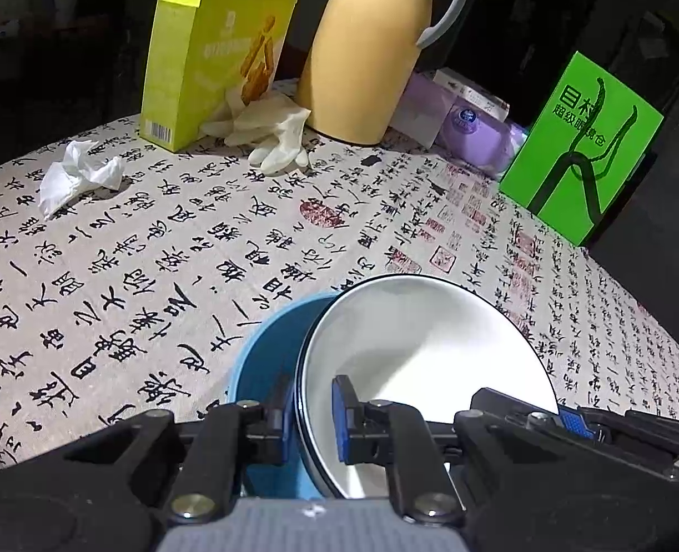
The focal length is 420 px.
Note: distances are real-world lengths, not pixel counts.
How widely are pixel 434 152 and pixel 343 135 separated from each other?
7.58 inches

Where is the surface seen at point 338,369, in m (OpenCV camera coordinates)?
(0.000, 0.039, 0.170)

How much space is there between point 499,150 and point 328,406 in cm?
62.6

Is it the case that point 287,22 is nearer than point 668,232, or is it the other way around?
point 287,22

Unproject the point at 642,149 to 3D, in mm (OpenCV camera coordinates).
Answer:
(484, -201, 507)

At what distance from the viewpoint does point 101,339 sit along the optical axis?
8.79 inches

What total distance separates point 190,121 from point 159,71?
0.212 feet

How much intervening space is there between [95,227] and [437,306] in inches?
10.15

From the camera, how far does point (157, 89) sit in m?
0.35

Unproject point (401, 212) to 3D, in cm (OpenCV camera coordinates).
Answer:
(7.1, -7.2, 46.4)

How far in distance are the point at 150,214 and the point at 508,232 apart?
1.488ft

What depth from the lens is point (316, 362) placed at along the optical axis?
0.501 ft

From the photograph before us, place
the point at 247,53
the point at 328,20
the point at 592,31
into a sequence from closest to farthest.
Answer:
the point at 247,53, the point at 328,20, the point at 592,31

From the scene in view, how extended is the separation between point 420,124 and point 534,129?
0.627 feet

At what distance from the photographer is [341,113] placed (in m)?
0.52

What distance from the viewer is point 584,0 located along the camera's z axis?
9.461 ft

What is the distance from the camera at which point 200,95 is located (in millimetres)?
377

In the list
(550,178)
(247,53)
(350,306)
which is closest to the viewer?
(350,306)

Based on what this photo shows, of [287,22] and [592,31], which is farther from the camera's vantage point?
[592,31]

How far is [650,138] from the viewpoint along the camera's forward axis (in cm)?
49.1

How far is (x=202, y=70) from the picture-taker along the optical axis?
35.6 centimetres

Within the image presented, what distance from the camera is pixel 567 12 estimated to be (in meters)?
3.04
